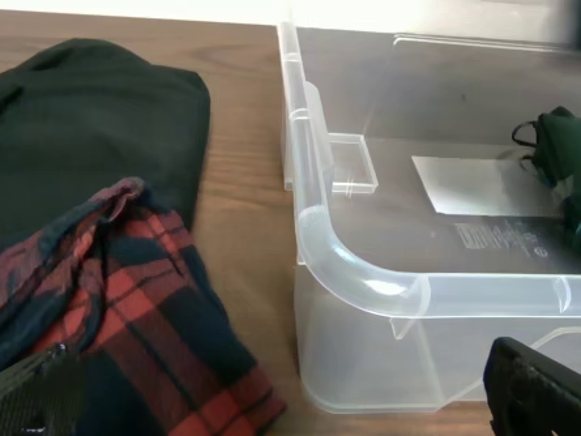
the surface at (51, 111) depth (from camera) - 29.7 cm.
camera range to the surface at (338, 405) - 21.6 cm.
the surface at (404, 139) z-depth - 38.9 cm.
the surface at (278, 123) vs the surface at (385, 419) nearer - The surface at (385, 419).
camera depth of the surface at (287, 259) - 28.9 cm.
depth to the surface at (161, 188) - 27.6 cm.
